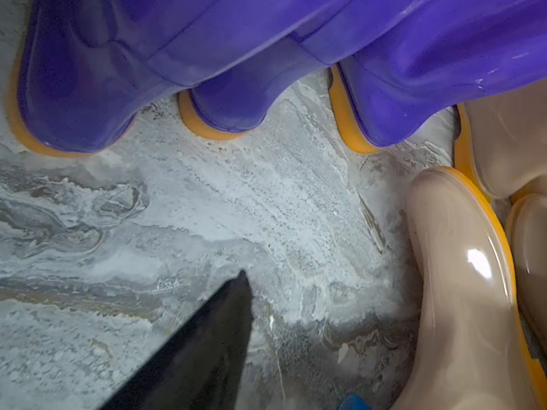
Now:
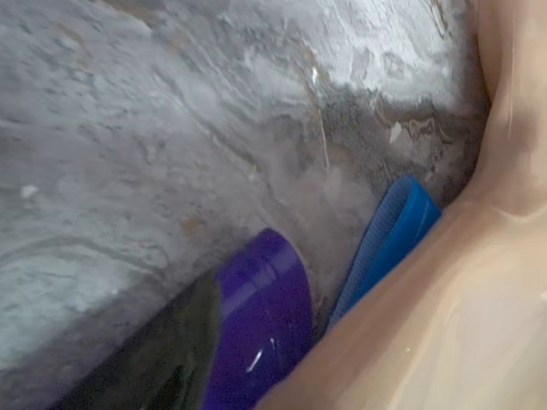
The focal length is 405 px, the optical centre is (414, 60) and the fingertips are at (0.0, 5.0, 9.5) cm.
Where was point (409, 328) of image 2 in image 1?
out of view
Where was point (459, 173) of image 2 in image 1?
[404, 376]
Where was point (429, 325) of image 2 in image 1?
out of view
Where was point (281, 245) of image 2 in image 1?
out of view
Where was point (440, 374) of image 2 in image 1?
out of view
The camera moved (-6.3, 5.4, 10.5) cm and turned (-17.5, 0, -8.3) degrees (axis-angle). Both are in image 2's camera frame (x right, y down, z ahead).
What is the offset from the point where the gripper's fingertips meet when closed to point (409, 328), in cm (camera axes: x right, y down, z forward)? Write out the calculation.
In image 1: out of view, so can't triangulate
Estimated depth: about 12.2 cm
Right of the camera: about -0.1 cm
Down from the camera: about 7.6 cm
From the fingertips = (right, down, depth) - fingertips = (-0.1, 7.6, 12.2) - (0.0, 5.0, 9.5) = (-0.1, 2.6, 2.7) cm
Would the fingertips close on that exact spot? no
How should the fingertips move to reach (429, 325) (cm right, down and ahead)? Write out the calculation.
In image 1: out of view, so can't triangulate
Estimated depth: about 12.5 cm
Right of the camera: about 0.5 cm
Down from the camera: about 7.7 cm
From the fingertips = (right, down, depth) - fingertips = (0.5, 7.7, 12.5) - (0.0, 5.0, 9.5) = (0.5, 2.7, 3.0) cm
Would the fingertips close on that exact spot? no
